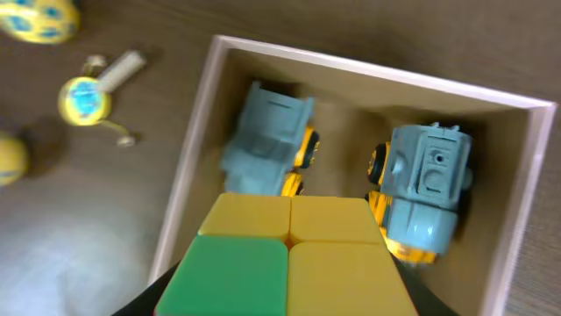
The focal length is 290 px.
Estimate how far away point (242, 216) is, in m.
0.087
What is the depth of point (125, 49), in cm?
30.4
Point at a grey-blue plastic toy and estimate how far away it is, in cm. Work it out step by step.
Pixel: (266, 143)
Edge pixels: (235, 131), (295, 154)
Size in the image = sqrt((295 - 235)^2 + (154 - 131)^2) = 64 px
Actual size: about 4.5 cm
Distance = focal length * actual size / size in the image = 290 * 4.5 / 64 = 20.4 cm
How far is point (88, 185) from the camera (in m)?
0.299
